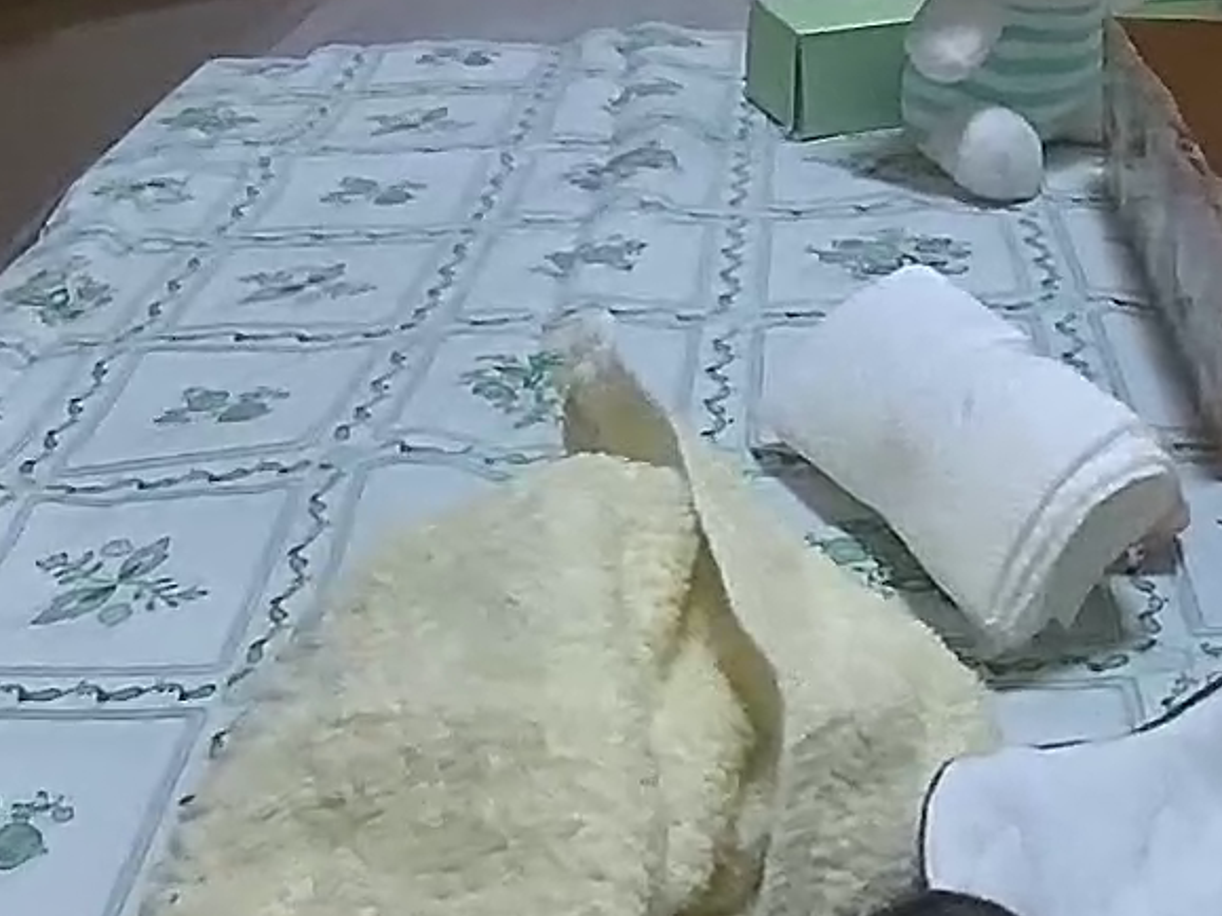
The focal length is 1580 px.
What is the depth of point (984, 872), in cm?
24.3
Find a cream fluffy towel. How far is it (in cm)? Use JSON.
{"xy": [602, 743], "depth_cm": 22.8}
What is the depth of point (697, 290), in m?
0.482
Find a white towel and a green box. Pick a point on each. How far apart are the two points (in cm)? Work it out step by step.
White towel: pixel (1012, 475), depth ~ 31.6 cm
Green box: pixel (824, 47), depth ~ 58.5 cm
Difference across the image ~ 20.1 cm
Depth difference = 58.5 - 31.6 = 26.9 cm
Distance = sqrt(difference across the image**2 + depth difference**2) = sqrt(20.1**2 + 26.9**2) = 33.6 cm
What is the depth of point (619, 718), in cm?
23.2
